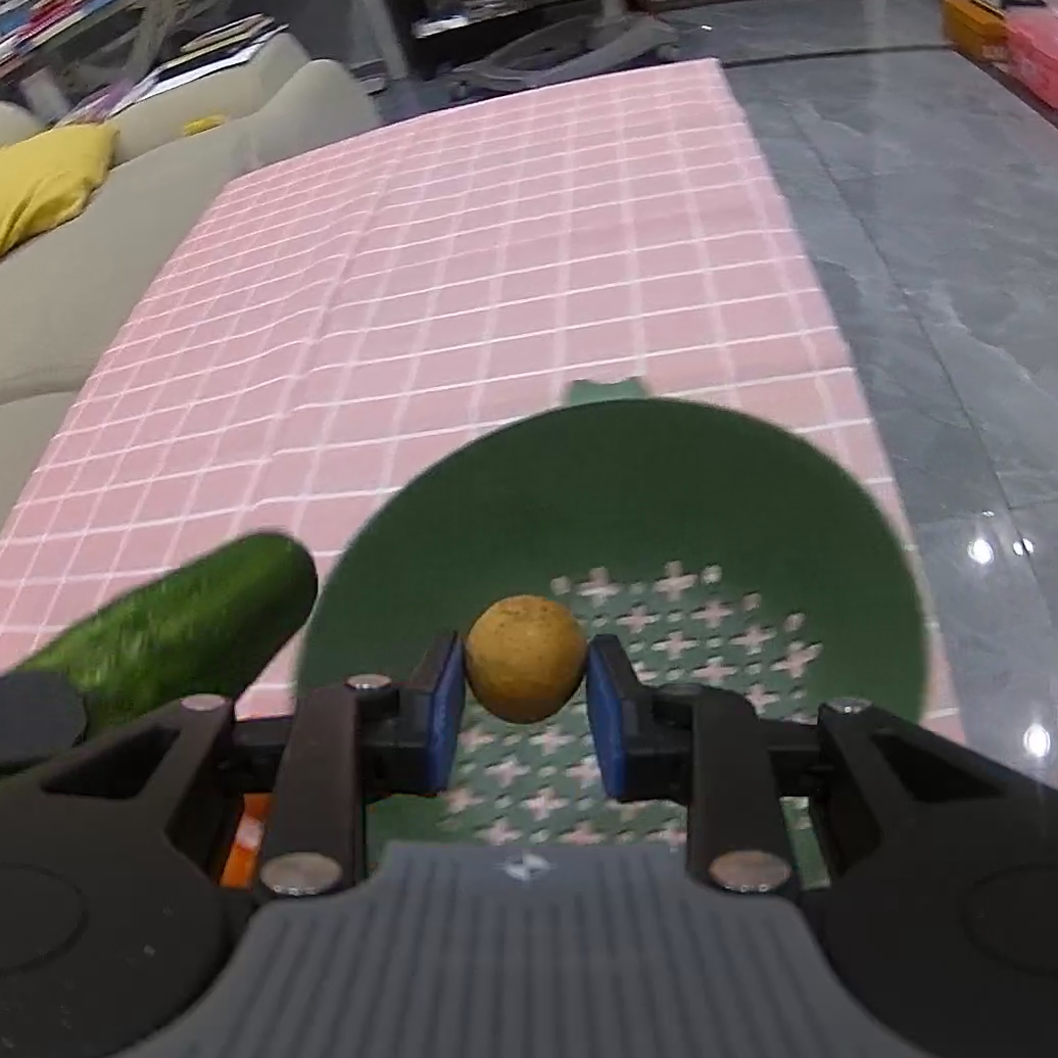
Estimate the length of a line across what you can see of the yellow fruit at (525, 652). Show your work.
Physical span ≈ 2.4 cm
Endpoints: (525, 595), (525, 723)
Span in the image = 723 - 595 = 128 px
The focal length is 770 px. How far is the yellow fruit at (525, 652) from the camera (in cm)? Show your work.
Distance = focal length · physical span / span in the image = 770 · 2.4 / 128 = 14.4 cm
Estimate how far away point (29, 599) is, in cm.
42.5
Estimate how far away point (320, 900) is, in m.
0.05
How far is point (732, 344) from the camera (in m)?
0.41
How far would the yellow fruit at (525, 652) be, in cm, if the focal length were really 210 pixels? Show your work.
Distance = focal length · physical span / span in the image = 210 · 2.4 / 128 = 3.9 cm
